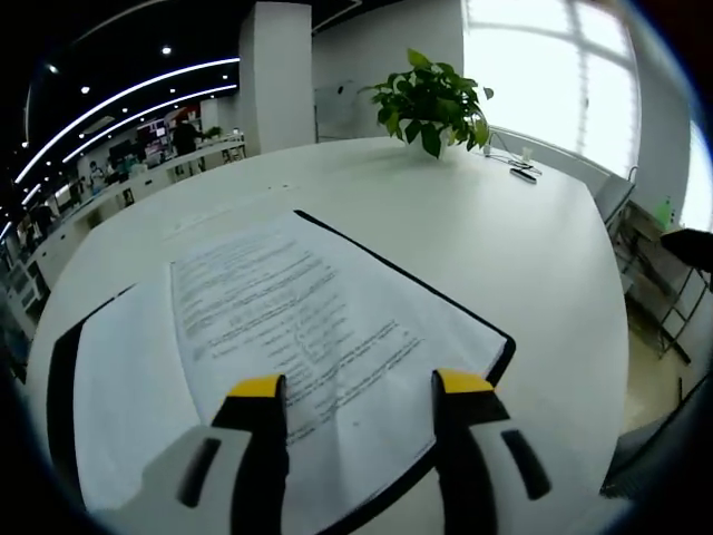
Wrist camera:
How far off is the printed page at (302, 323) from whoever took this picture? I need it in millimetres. 151 millimetres
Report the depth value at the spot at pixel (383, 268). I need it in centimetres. 20.0 centimetres
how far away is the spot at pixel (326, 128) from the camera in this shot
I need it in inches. 118.1 inches
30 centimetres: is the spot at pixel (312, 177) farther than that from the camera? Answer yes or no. yes
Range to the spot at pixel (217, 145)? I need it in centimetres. 205.4 centimetres
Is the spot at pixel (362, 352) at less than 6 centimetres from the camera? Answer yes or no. no
